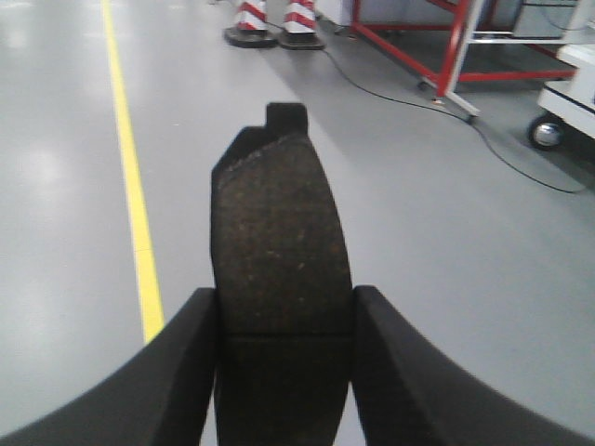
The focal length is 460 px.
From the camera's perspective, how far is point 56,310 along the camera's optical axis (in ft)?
4.295

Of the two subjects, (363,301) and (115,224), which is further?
(115,224)

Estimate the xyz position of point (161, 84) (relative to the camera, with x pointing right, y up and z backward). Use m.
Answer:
(-0.742, 0.708, -2.708)

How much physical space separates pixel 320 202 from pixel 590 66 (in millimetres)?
2520

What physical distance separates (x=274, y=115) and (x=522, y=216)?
2.093 metres

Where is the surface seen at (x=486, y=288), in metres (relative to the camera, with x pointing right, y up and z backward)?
(0.682, -0.289, -1.574)

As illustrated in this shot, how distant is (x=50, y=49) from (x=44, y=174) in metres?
1.523

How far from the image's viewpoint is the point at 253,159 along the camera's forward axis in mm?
127

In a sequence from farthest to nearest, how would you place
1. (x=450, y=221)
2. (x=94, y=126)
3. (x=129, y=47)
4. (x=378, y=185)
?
(x=129, y=47) > (x=94, y=126) > (x=378, y=185) > (x=450, y=221)

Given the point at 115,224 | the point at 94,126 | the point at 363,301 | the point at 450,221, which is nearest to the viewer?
the point at 363,301

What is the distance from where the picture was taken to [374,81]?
3.094 meters

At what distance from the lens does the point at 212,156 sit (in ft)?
6.846

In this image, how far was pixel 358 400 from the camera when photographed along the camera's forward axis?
0.376ft

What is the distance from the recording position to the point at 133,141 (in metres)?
2.129

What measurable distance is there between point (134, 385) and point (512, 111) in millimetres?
3189

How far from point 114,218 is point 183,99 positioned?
1.098 metres

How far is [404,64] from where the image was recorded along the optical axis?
3416mm

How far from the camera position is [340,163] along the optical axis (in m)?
2.180

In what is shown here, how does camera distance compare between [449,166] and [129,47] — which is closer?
[449,166]

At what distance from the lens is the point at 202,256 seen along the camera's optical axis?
5.062 ft

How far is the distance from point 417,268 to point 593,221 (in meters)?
0.936

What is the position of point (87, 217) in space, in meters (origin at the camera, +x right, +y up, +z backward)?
(-0.716, -0.050, -1.653)
